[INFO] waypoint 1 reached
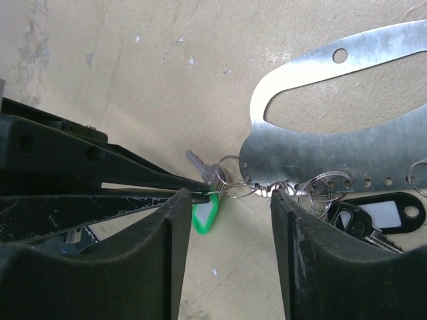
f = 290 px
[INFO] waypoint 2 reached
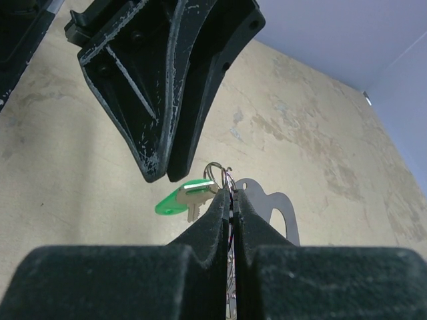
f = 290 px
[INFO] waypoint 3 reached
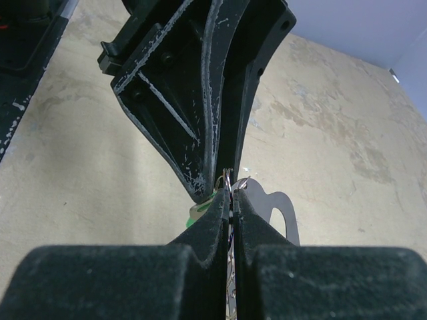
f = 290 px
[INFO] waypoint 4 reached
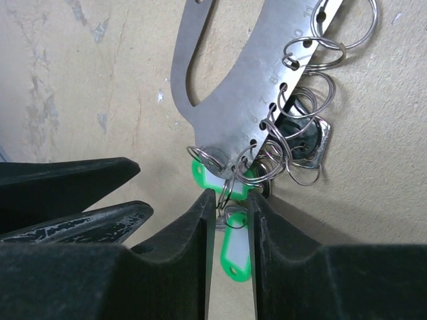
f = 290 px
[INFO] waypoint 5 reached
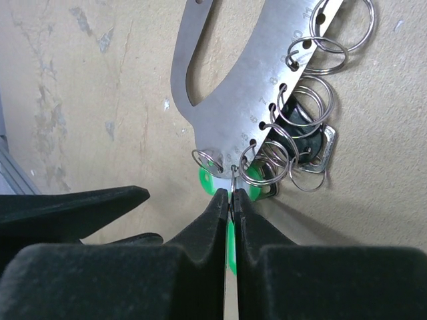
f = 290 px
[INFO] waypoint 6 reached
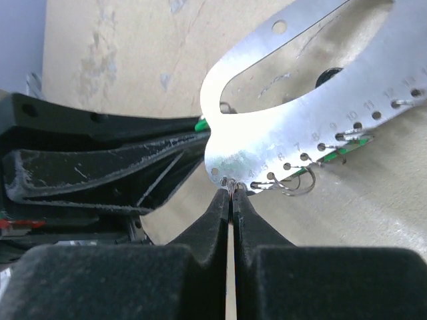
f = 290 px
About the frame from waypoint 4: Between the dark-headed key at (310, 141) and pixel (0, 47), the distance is forty-five centimetres.
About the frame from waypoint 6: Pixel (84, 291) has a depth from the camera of three centimetres.
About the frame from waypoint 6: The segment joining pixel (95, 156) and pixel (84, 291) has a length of thirteen centimetres.
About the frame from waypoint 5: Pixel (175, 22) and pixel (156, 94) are five centimetres apart.
